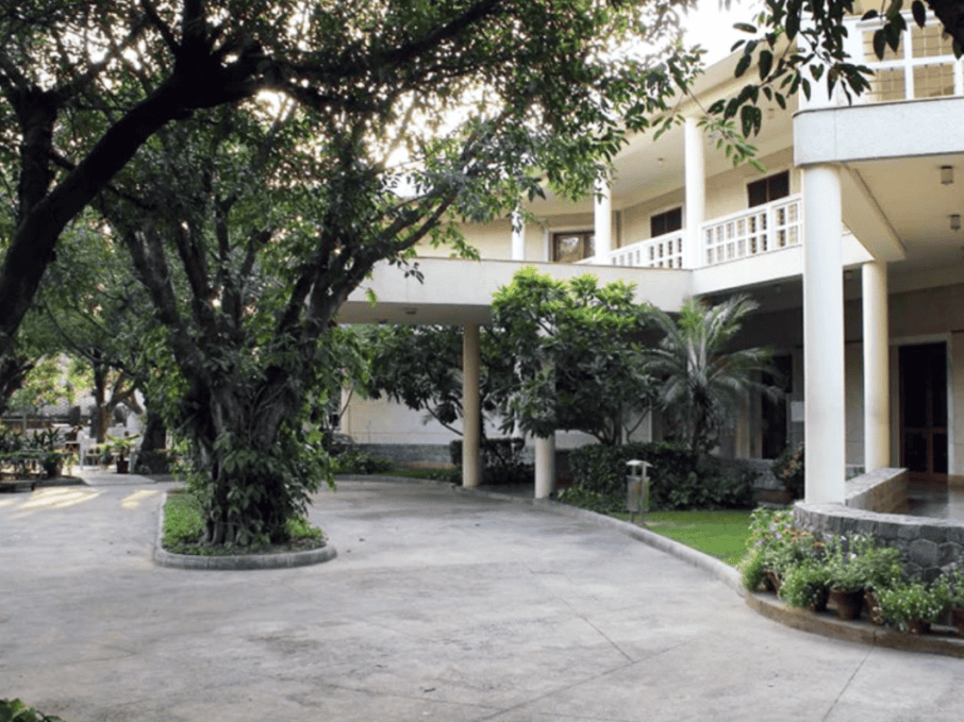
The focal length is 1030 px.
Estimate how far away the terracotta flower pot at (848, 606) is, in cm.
829.7
